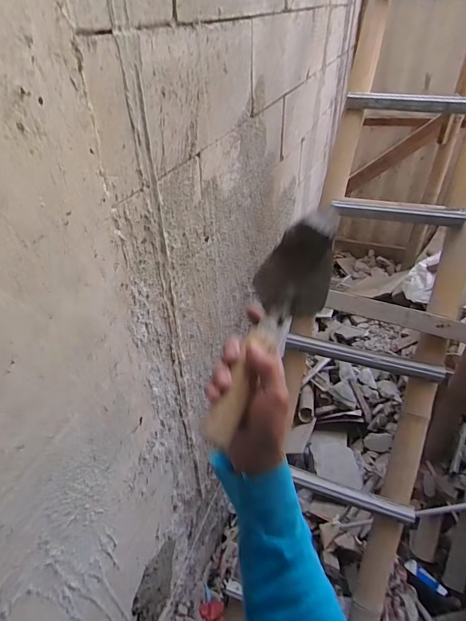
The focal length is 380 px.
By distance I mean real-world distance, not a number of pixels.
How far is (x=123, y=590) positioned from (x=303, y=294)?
88.7 centimetres

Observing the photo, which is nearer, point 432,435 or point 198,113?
point 198,113

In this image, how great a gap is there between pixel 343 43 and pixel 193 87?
6.150 ft

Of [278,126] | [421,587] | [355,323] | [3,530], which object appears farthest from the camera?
[355,323]

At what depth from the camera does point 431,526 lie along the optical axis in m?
1.57

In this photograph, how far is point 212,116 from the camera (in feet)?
2.57

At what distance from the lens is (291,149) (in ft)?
5.00

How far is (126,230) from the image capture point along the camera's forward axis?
0.59 m

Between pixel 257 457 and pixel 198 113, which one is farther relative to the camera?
pixel 198 113

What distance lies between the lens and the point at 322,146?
2.15 m

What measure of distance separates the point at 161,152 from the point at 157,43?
0.15m

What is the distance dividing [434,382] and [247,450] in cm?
99.3

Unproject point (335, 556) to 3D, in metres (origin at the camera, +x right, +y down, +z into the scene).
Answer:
(0.435, 1.039, 1.607)

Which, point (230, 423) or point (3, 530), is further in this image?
point (3, 530)

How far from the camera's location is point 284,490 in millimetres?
384

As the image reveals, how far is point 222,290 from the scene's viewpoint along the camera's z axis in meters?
1.06

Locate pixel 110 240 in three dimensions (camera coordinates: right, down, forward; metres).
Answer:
(-0.176, -0.100, 0.544)

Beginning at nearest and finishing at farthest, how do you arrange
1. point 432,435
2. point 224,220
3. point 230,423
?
point 230,423 → point 224,220 → point 432,435

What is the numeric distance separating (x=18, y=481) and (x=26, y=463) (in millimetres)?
23

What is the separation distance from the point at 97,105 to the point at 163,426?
2.210 feet

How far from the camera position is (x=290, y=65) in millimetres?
1203

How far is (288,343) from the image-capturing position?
1.28 metres

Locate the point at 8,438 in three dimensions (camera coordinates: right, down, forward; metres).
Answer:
(-0.268, 0.153, 0.453)
